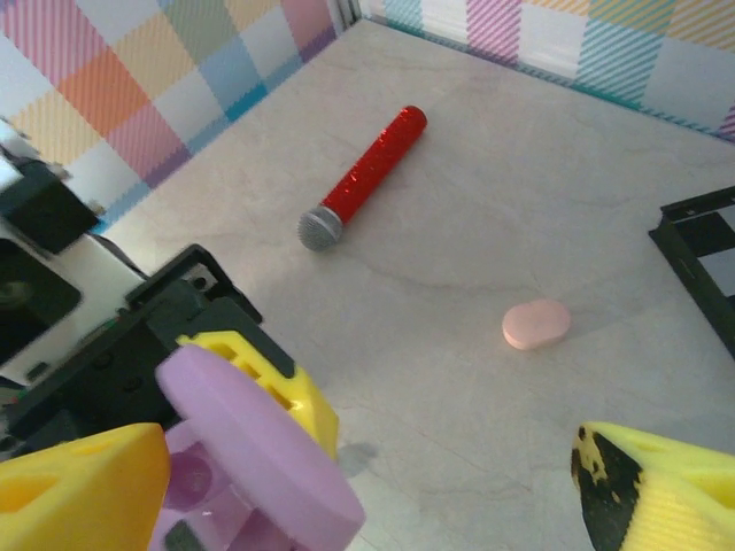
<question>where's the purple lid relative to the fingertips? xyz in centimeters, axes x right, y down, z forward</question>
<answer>(-2.2, -0.1, -0.3)</answer>
